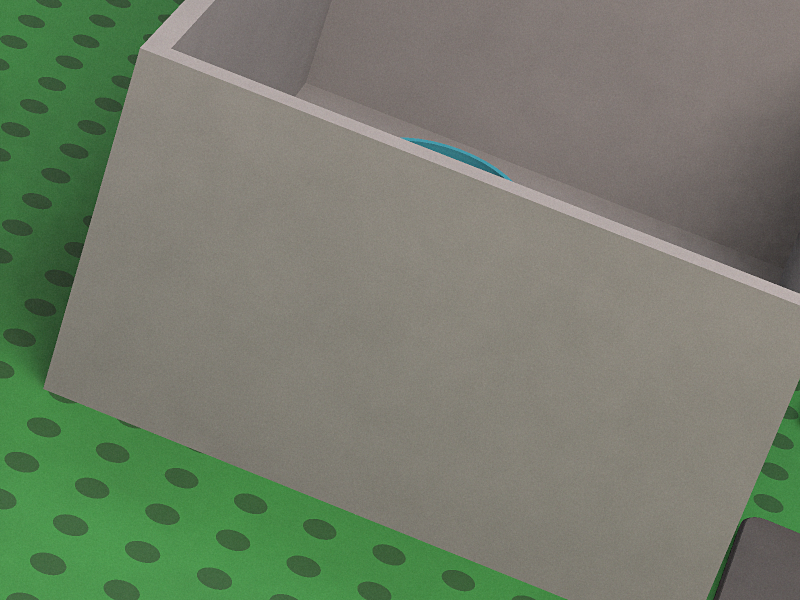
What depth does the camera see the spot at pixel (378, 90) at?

approx. 1.67 m

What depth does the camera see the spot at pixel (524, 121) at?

approx. 1.65 m

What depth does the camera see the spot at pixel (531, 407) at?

approx. 1.28 m

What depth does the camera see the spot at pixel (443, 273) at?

approx. 1.26 m

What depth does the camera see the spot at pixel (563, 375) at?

approx. 1.27 m

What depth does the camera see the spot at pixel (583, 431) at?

approx. 1.28 m

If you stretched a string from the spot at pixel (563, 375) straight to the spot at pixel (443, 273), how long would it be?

approx. 0.07 m

